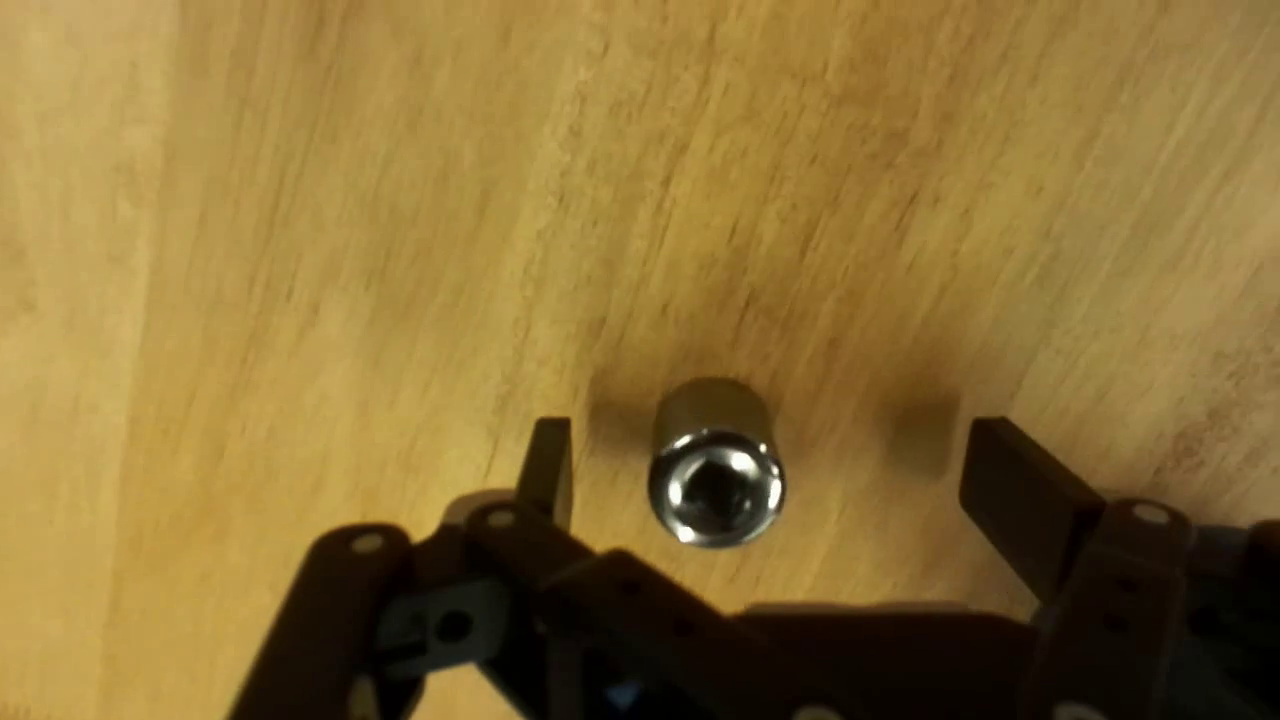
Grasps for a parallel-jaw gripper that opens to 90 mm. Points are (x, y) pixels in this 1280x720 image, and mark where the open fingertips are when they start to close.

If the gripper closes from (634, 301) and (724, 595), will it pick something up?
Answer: Yes

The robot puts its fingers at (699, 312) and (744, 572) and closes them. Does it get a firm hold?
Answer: Yes

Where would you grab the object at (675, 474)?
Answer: [[605, 451], [831, 446]]

